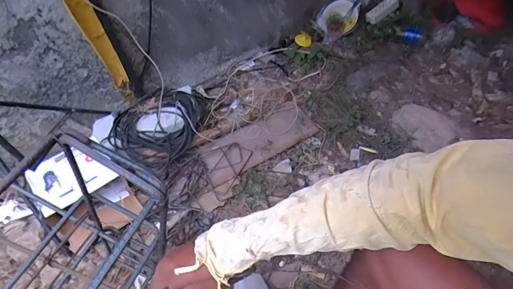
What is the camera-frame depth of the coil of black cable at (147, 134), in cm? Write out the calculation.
Opposite edges: (189, 86), (145, 165)
Physical size across the line of sight ≈ 32.8 cm
Apparent size = √((189 - 145)² + (165 - 86)²) = 90 px
Focal length ≈ 330 px
Depth = focal length · physical size / apparent size = 330 · 32.8 / 90 = 120.3 cm
